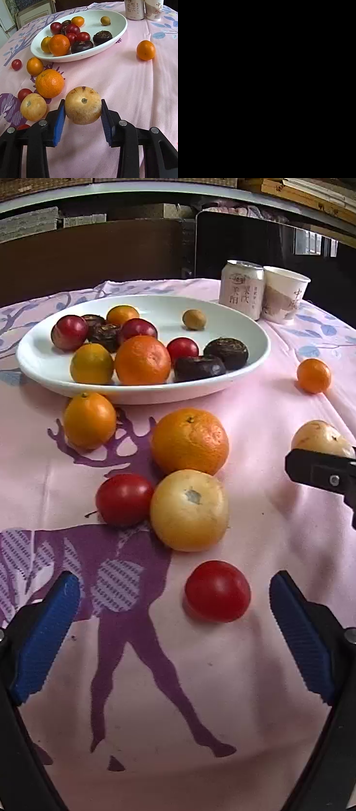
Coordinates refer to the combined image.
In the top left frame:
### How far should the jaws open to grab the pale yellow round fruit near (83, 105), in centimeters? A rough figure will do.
4 centimeters

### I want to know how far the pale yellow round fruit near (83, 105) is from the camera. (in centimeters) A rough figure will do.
10 centimeters

